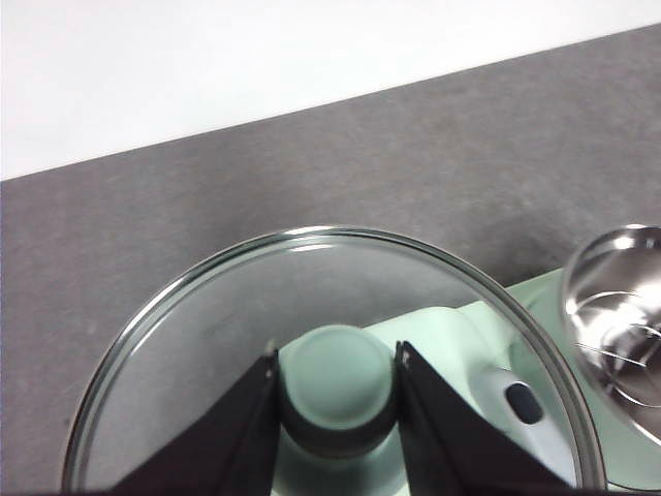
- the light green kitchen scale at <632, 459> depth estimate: 27.0 cm.
